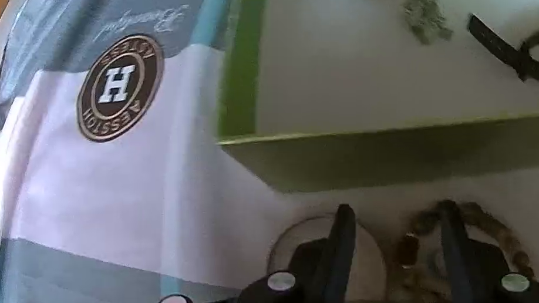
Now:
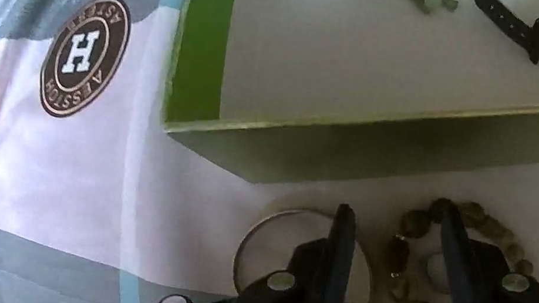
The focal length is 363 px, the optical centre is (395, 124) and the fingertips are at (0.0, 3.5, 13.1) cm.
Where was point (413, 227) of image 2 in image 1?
[420, 226]
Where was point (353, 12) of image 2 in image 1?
[362, 44]
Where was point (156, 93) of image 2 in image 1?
[194, 118]
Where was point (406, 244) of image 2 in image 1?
[416, 240]
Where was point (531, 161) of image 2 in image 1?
[526, 165]
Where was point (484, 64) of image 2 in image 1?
[477, 84]
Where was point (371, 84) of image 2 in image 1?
[381, 105]
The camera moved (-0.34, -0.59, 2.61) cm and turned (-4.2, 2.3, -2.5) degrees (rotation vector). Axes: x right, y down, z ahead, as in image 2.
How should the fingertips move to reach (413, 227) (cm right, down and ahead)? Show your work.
Same point in image 1: (420, 226)
Lens distortion: small
With the camera's turn undone = (420, 226) rotated by (4.2, -2.3, 2.5) degrees = (401, 198)
Parallax in y = 198 - 227 = -29 px
Pixels from centre = 198 - 124 = 74 px
Depth = (focal length * move down - pixels from centre * move ahead) / parallax = (363 * (-0.59) - 74 * 2.61) / (-29) = (-214.17 - 193.14) / (-29) = -407.31 / (-29) = 14.0 cm
Right of the camera = (x - centre x) * depth / focal length = (413 - 395) * 14.0 / 363 = 0.7 cm
Down from the camera = (y - centre y) * depth / focal length = (227 - 124) * 14.0 / 363 = 4.0 cm
Offset = (right, down, depth) - fingertips = (0.7, 4.0, 14.0) - (0.0, 3.5, 13.1) = (0.7, 0.5, 0.9) cm
Would the fingertips close on that exact spot? maybe
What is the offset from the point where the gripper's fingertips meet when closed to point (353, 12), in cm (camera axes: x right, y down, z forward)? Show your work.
Same point in image 1: (362, 44)
Lens distortion: small
With the camera's turn undone = (362, 44) rotated by (4.2, -2.3, 2.5) degrees = (351, 13)
Parallax in x = 351 - 353 = -2 px, too small to triangulate
Depth ≈ 17.0 cm
Right of the camera ≈ -2.1 cm
Down from the camera ≈ -5.4 cm
Offset = (right, down, depth) - fingertips = (-2.1, -5.4, 17.0) - (0.0, 3.5, 13.1) = (-2.1, -8.9, 3.9) cm
Would the fingertips close on that exact spot? no
